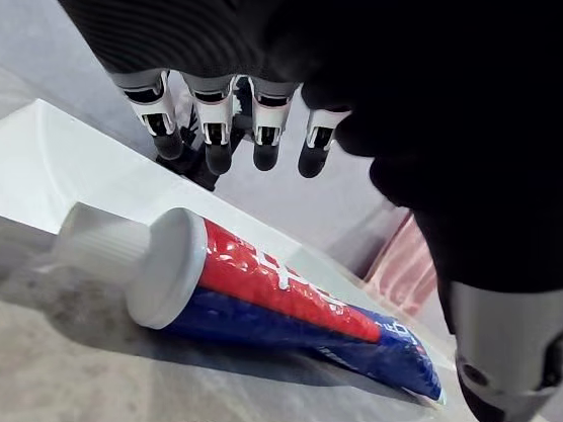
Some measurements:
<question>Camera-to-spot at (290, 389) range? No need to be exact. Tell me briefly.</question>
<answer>It's 105 mm away.</answer>
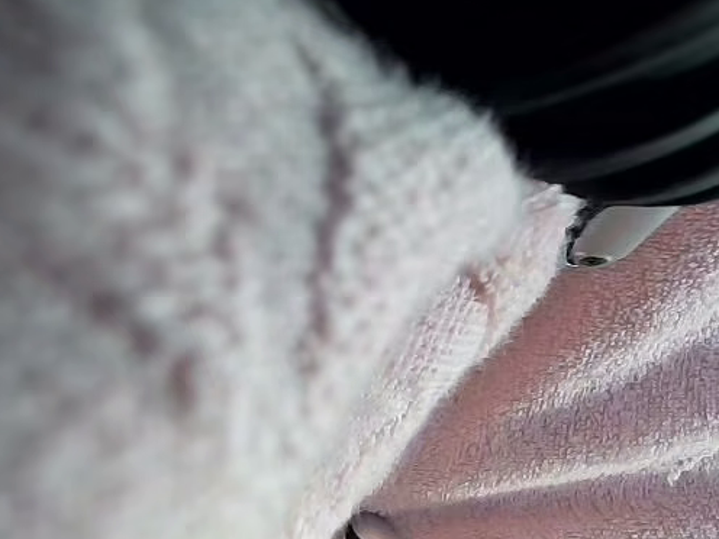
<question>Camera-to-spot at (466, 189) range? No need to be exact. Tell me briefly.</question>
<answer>It's 58 mm away.</answer>
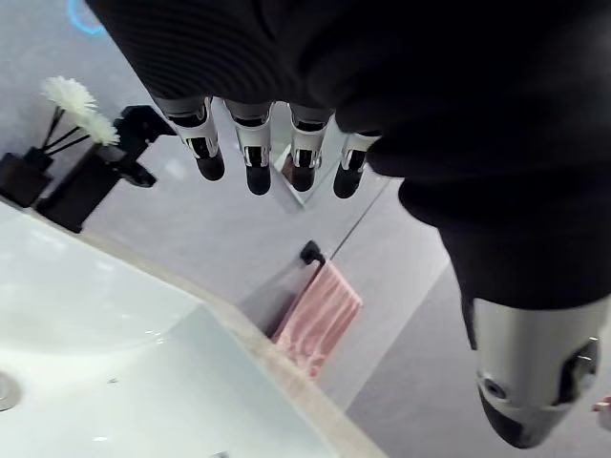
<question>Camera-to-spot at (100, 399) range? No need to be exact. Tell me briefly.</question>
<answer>It's 313 mm away.</answer>
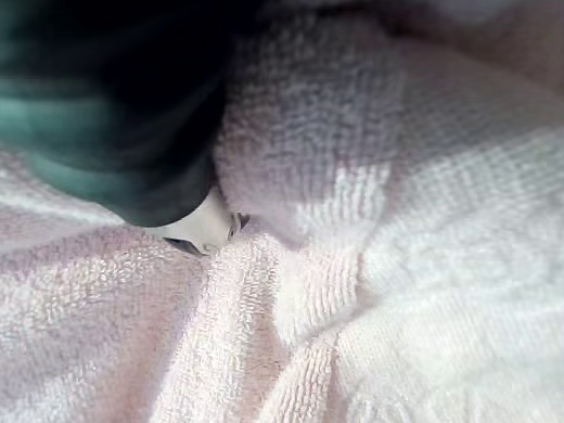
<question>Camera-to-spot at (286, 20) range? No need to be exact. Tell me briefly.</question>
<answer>It's 61 mm away.</answer>
